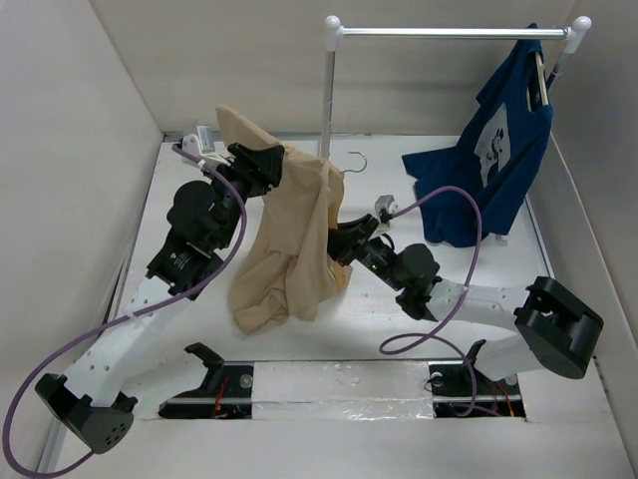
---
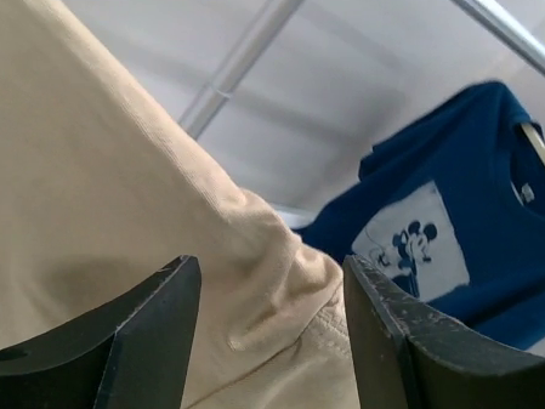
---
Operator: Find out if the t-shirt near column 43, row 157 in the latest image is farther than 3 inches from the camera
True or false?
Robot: true
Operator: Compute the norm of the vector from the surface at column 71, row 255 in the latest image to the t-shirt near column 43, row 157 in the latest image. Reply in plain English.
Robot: approx 1.5 inches
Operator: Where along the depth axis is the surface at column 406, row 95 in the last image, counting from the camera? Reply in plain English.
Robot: About 32.9 inches.
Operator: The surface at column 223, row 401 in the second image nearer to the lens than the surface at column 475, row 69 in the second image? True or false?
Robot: true
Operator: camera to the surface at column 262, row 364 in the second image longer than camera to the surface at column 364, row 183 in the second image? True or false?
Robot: false
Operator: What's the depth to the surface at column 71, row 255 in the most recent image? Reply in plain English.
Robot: Roughly 7.4 inches.
